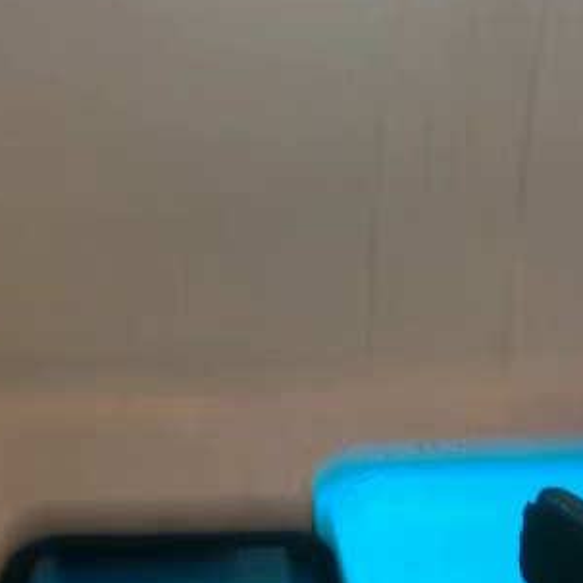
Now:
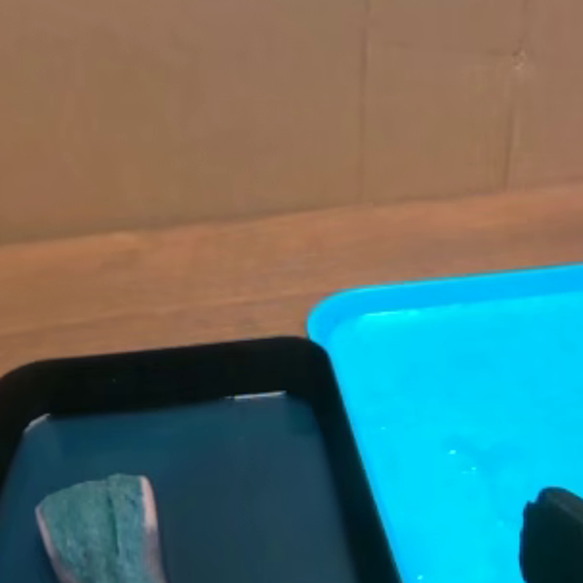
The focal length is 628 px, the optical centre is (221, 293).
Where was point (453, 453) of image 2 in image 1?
out of view
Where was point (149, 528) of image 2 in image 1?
out of view
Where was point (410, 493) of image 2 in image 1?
out of view
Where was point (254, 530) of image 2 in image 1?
out of view
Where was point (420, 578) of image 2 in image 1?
out of view
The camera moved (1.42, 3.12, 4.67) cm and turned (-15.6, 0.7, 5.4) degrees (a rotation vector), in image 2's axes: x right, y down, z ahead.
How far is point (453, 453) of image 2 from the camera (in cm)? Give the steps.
In image 1: out of view, so can't triangulate
Depth by eye ≈ 32.6 cm
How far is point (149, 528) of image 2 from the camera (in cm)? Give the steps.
In image 1: out of view, so can't triangulate
Depth by eye ≈ 28.1 cm
